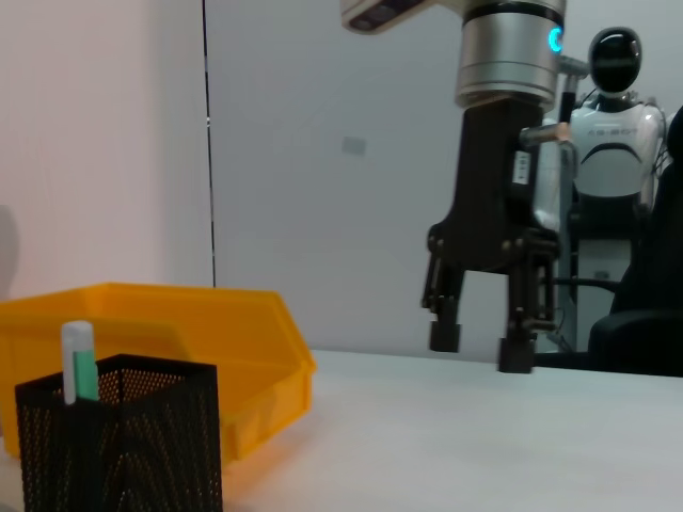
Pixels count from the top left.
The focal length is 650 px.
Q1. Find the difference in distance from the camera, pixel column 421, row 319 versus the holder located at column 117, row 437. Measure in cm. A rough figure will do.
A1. about 50 cm

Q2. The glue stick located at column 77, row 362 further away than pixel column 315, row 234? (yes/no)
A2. no

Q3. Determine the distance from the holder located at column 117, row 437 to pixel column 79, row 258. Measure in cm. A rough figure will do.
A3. about 40 cm

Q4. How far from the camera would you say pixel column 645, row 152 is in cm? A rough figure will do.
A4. about 206 cm

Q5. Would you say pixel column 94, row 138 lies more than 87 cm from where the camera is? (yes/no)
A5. no

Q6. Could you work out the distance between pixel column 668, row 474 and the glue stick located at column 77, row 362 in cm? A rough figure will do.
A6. about 40 cm

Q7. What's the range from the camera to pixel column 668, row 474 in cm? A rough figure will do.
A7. about 46 cm

